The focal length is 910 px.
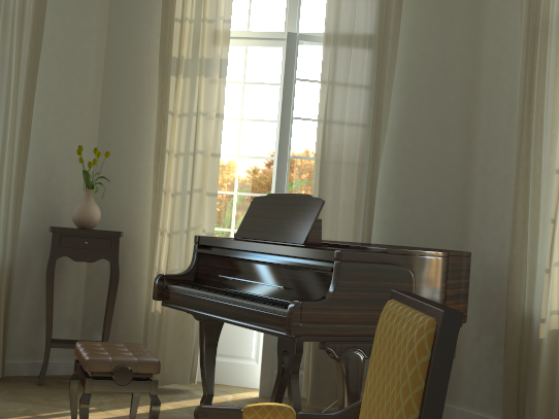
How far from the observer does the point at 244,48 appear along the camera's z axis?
7.15 m

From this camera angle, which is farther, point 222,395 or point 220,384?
point 220,384

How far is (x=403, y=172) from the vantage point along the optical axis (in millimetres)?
6537

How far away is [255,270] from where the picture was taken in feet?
16.4

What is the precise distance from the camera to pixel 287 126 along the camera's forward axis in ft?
22.1

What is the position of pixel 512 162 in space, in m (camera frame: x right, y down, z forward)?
(1.54, -0.32, 6.10)

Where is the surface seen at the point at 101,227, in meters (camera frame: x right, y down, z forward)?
(-1.37, 0.13, 7.01)

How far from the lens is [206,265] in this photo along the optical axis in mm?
5469

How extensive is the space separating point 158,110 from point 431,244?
7.27 feet

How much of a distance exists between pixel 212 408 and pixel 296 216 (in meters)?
2.29

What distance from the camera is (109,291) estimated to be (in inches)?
269

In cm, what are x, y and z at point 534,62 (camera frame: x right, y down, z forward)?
(161, -93, 578)

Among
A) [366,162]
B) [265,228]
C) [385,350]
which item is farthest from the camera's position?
[366,162]

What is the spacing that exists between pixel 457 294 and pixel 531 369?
0.72 metres

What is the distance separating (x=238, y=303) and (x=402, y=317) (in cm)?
243

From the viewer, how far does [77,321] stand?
700cm

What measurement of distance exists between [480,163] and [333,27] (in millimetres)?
1400

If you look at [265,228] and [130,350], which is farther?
[265,228]

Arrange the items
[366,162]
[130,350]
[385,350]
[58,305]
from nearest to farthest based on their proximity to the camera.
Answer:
1. [385,350]
2. [130,350]
3. [366,162]
4. [58,305]

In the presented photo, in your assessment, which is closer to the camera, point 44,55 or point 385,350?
point 385,350

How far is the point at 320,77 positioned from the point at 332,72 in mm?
403

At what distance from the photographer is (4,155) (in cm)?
644

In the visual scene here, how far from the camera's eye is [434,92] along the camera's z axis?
651 cm
